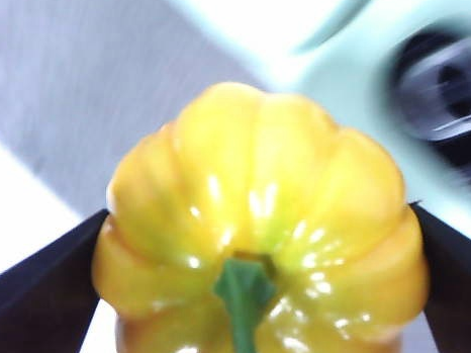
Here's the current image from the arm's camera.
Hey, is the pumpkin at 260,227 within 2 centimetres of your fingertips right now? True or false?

False.

